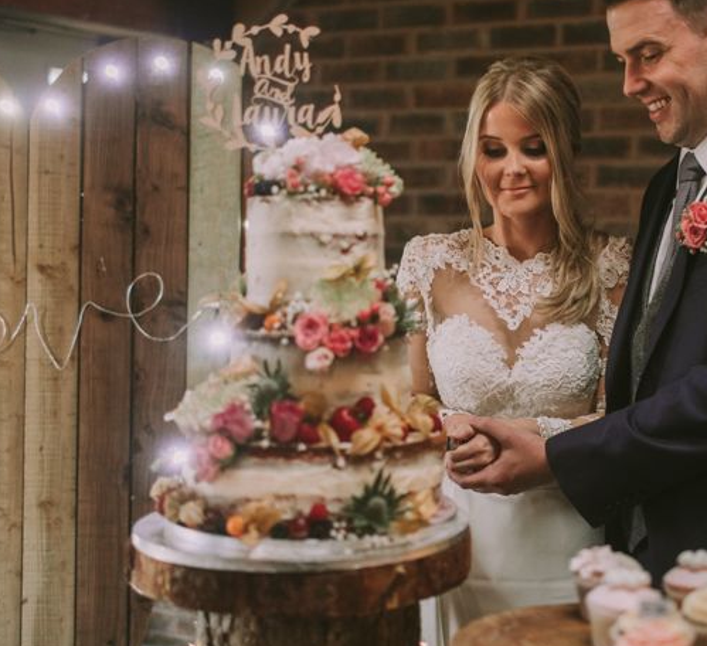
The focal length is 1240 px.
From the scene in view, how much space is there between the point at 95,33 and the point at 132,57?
4.50 ft

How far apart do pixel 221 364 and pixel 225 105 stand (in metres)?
0.72

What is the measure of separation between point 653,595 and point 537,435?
3.55 ft

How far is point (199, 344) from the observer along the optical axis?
3437 millimetres

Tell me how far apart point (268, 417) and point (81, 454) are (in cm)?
115

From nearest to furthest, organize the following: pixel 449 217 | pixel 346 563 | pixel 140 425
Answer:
pixel 346 563 → pixel 140 425 → pixel 449 217

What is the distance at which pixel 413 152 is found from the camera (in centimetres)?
469

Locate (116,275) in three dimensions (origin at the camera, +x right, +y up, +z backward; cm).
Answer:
(-65, 13, -339)

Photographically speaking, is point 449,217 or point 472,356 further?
point 449,217

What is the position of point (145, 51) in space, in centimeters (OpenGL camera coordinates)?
(-57, 74, -339)

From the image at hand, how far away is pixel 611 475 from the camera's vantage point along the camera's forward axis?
8.48 ft

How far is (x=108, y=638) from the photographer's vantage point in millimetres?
3407

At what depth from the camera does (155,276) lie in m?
3.42

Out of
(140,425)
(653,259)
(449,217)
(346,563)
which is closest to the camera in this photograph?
(346,563)

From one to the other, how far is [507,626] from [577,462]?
1.77ft

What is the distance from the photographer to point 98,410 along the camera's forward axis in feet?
11.1

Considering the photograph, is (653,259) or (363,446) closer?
(363,446)

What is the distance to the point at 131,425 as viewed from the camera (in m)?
3.42

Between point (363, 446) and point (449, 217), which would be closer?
point (363, 446)

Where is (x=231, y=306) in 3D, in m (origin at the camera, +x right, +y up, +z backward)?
(-0.25, 0.03, -2.58)

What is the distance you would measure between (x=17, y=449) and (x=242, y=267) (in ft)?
3.82

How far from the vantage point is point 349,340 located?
2.44 m

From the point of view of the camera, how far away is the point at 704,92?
8.79ft
